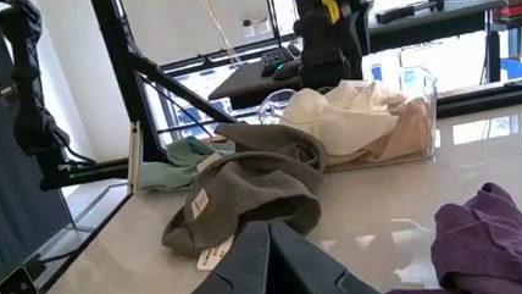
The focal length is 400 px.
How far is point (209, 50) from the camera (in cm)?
326.2
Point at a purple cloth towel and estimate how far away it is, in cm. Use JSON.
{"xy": [506, 275], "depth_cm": 23.7}
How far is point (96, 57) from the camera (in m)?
3.330
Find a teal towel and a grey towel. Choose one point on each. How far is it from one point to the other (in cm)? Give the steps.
Teal towel: at (167, 177), depth ~ 65.6 cm
Grey towel: at (259, 183), depth ~ 45.5 cm
Difference across the image ~ 13.8 cm
Depth difference = 65.6 - 45.5 = 20.1 cm
Distance = sqrt(difference across the image**2 + depth difference**2) = sqrt(13.8**2 + 20.1**2) = 24.4 cm
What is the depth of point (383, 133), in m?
0.533
